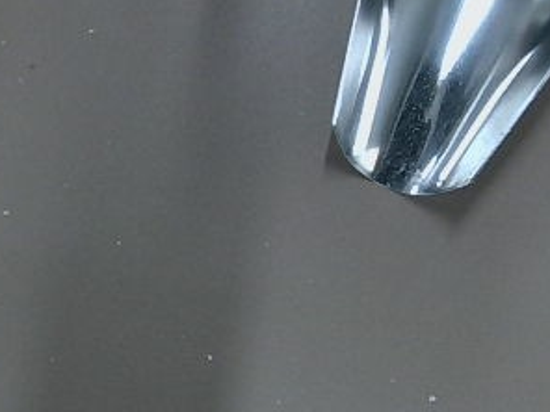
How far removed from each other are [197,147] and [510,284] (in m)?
0.157

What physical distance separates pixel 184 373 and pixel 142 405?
2.4 cm

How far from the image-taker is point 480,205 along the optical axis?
15.60 inches

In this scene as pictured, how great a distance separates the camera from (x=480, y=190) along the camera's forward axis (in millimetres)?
397

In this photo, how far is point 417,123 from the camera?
0.381 metres

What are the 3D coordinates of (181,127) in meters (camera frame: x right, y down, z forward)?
(-0.044, -0.037, 0.406)

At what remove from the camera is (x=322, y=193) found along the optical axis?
1.311 ft

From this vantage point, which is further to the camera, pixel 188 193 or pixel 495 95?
pixel 188 193

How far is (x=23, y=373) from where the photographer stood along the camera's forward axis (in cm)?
39.5

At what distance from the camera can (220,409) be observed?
1.278ft

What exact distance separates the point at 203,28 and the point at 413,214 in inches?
5.24

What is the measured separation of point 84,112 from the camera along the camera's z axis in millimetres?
408

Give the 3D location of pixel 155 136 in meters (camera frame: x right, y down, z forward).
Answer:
(-0.057, -0.033, 0.406)

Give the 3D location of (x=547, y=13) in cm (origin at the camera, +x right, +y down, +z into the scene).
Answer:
(11.8, -8.3, 37.3)

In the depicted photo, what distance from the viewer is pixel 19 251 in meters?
0.402

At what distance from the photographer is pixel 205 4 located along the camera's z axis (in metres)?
0.413

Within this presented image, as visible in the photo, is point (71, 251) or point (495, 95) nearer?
point (495, 95)

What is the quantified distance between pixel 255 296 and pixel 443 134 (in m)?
0.112

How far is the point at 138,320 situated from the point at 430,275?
0.136 metres

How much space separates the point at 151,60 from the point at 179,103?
0.98 inches
